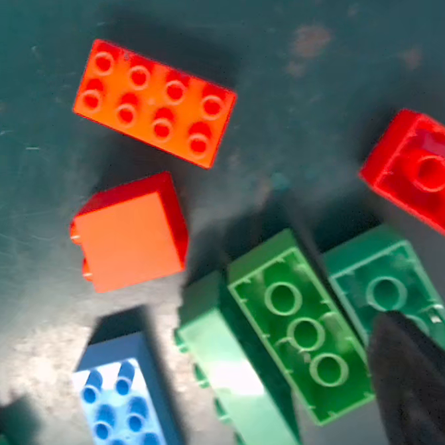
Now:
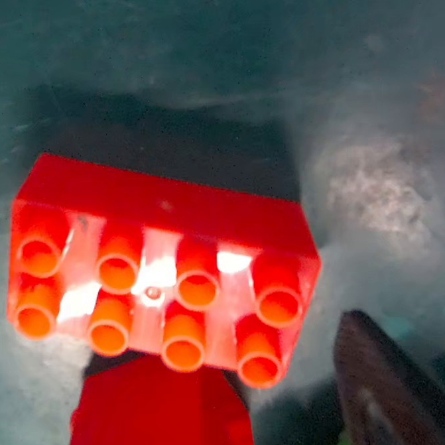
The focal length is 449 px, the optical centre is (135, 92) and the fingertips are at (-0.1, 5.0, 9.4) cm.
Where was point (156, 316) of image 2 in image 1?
[151, 109]
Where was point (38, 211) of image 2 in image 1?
[104, 48]
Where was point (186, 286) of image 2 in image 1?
[169, 90]
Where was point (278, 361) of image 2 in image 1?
[208, 143]
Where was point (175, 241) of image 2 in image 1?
[167, 74]
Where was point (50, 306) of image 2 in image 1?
[100, 94]
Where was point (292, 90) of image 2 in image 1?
[238, 26]
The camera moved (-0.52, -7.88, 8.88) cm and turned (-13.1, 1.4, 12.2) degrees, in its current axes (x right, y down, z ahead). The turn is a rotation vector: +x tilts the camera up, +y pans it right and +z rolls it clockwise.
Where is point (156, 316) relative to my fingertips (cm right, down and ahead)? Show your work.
Match in image 1: (151, 109)
Lens distortion: small
Without the rotation = (151, 109) rotated by (13.1, -1.4, -12.2) degrees = (132, 3)
Disparity in y = 3 - 316 = -313 px
Pixels from centre = 3 - 92 = -89 px
Depth = (focal length * move down - pixels from centre * move ahead) / disparity = (449 * (-7.88) - (-89) * 8.88) / (-313) = (-3538.12 - (-790.32)) / (-313) = -2747.8 / (-313) = 8.8 cm
Right of the camera: about 0.4 cm
Down from the camera: about 4.1 cm
Offset = (right, down, depth) - fingertips = (0.4, 4.1, 8.8) - (-0.1, 5.0, 9.4) = (0.5, -0.9, -0.6) cm
Between the fingers? maybe
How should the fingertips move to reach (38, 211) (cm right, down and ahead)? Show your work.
Match in image 1: (104, 48)
Lens distortion: small
Without the rotation = (104, 48) rotated by (13.1, -1.4, -12.2) degrees = (71, -50)
Disparity in y = -50 - 211 = -261 px
Pixels from centre = -50 - 92 = -142 px
Depth = (focal length * move down - pixels from centre * move ahead) / disparity = (449 * (-7.88) - (-142) * 8.88) / (-261) = (-3538.12 - (-1260.96)) / (-261) = -2277.16 / (-261) = 8.7 cm
Right of the camera = (x - centre x) * depth / focal length = (38 - 135) * 8.7 / 449 = -1.9 cm
Down from the camera = (y - centre y) * depth / focal length = (211 - 92) * 8.7 / 449 = 2.3 cm
Offset = (right, down, depth) - fingertips = (-1.9, 2.3, 8.7) - (-0.1, 5.0, 9.4) = (-1.8, -2.7, -0.7) cm
Between the fingers? no
